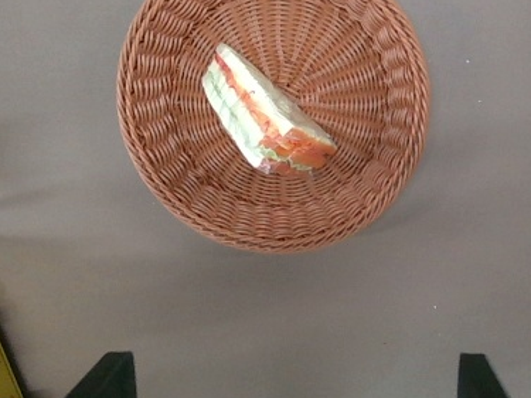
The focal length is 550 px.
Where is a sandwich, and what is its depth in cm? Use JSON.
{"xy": [276, 136], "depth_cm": 45.0}
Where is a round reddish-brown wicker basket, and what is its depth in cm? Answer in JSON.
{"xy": [296, 7], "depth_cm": 53.1}
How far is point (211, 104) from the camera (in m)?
0.516
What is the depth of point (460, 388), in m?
0.141
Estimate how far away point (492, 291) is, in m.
0.623
